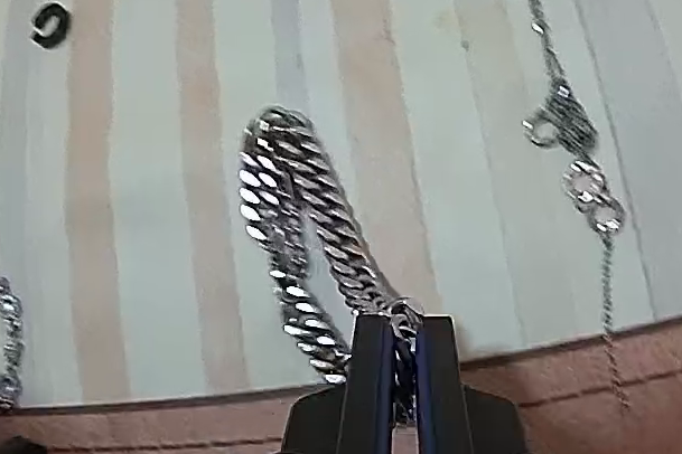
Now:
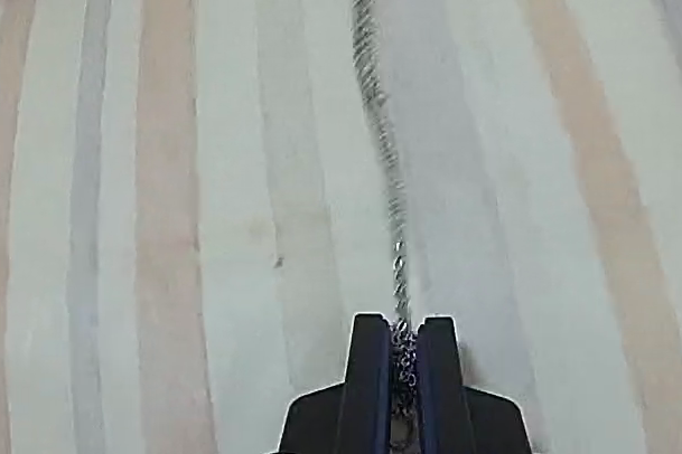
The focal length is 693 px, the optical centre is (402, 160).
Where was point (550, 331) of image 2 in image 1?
out of view
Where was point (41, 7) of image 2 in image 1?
out of view
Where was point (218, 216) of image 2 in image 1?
[409, 14]
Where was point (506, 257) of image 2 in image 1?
[659, 31]
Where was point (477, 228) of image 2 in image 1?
[632, 8]
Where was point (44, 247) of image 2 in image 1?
[251, 60]
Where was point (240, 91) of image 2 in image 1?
out of view
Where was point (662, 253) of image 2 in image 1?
out of view
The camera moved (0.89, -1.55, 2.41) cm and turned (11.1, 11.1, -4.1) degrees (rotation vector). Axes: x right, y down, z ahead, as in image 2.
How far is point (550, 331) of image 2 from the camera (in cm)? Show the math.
Same point in image 1: out of view, so can't triangulate
Depth ≈ 12.7 cm
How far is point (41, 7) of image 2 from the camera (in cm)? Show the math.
Same point in image 1: out of view, so can't triangulate
Depth ≈ 16.1 cm
